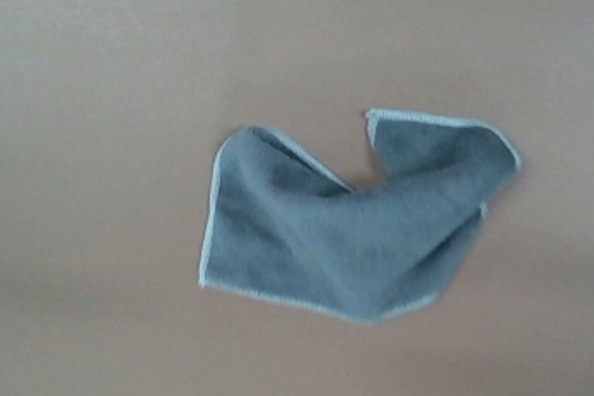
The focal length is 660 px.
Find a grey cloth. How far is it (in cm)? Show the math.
Pixel: (294, 238)
Endpoints: (212, 192), (477, 230)
Size in pixels = sqrt((477 - 212)**2 + (230 - 192)**2) = 268 px
True size ~ 19.2 cm
Depth = focal length * true size / size in pixels = 660 * 19.2 / 268 = 47.3 cm
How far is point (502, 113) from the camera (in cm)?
45.6
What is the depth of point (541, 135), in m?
0.46
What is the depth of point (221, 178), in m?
0.47
